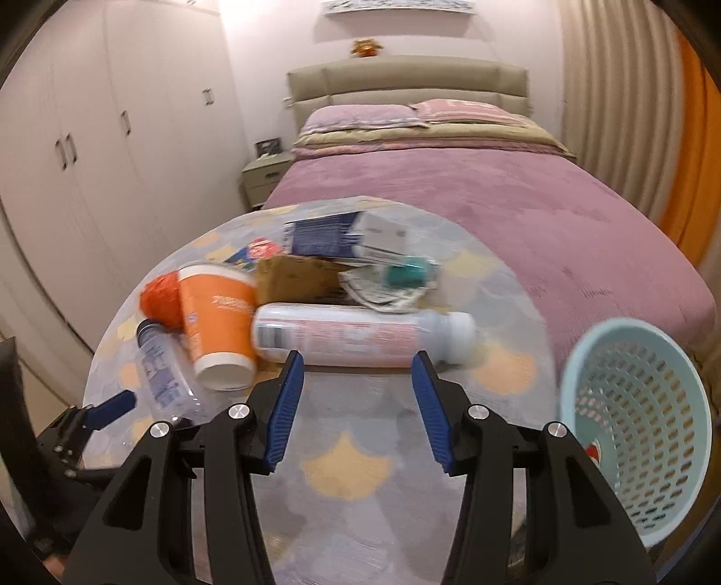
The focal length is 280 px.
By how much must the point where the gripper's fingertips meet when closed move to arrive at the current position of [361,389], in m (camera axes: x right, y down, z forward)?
(0.000, 0.039, 0.079)

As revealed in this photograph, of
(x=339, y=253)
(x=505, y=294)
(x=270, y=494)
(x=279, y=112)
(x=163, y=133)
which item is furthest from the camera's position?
(x=279, y=112)

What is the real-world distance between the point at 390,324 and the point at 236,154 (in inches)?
88.26

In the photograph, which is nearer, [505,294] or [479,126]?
[505,294]

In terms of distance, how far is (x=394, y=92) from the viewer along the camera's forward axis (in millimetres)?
1595

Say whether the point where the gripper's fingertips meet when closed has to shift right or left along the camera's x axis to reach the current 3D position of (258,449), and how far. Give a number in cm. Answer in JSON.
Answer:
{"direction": "left", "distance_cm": 2.8}

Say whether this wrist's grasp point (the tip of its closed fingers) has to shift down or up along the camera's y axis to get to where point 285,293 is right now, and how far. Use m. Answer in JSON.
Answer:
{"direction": "up", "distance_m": 0.036}

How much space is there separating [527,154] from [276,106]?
1.899 m

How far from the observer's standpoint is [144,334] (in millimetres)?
224

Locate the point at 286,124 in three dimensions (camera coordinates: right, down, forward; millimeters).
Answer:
(-611, -1396, 1943)

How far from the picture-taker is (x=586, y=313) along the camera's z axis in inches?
16.92

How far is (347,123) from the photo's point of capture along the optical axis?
136.3 cm

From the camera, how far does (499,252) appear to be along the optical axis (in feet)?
1.964

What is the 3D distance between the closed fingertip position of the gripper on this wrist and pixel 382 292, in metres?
0.085

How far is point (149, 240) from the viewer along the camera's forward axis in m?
1.019

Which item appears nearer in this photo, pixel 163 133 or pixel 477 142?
pixel 163 133

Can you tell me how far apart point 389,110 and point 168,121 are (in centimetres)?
127.7

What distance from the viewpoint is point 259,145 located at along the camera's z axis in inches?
79.38

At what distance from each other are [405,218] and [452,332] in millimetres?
229

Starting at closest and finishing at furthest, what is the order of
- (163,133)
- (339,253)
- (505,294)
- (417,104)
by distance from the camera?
(339,253)
(505,294)
(163,133)
(417,104)

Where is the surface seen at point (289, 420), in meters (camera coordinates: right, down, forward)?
(-0.024, 0.043, 0.085)

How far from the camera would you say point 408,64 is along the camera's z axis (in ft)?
4.810

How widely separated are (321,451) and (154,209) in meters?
1.402

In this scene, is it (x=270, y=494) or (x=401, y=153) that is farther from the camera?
(x=401, y=153)

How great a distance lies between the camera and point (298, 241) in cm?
27.1

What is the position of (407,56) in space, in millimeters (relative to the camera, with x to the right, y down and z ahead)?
(343, -1738, 1468)

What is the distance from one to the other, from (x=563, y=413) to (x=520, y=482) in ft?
0.265
